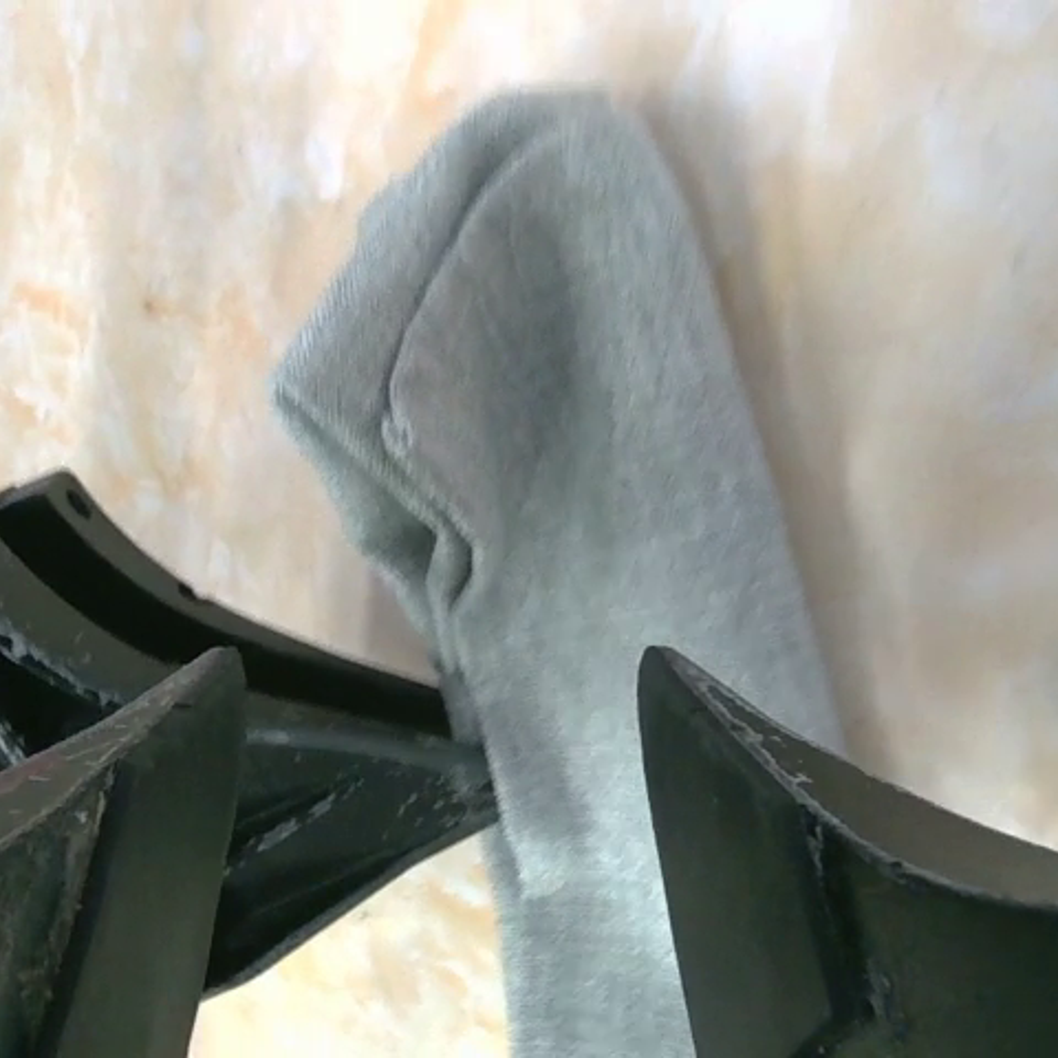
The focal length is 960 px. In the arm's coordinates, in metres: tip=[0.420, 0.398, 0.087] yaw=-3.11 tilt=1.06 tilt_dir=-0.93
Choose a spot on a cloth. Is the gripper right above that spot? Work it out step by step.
Cloth: pixel (510, 397)
Where the gripper would land: (626, 630)
Gap right in the picture ≈ -0.012 m
Gap up in the picture ≈ 0.044 m
Picture right, in the arm's axes = (cos(yaw), sin(yaw)) = (cos(-3.11), sin(-3.11)) = (-1.000, -0.032)
Picture up, in the arm's axes = (-sin(yaw), cos(yaw)) = (0.032, -1.000)
Move = gap right × picture right + gap up × picture up = -0.012 × (-1.000, -0.032) + 0.044 × (0.032, -1.000) = (0.013, -0.044) m
New position = tip + move = (0.420, 0.398) + (0.013, -0.044) = (0.433, 0.354) m
Length of the move = √(0.013² + (-0.044)²) = 0.046 m
Lined up (within 0.02 m)? 0.046 ≥ 0.02, so no
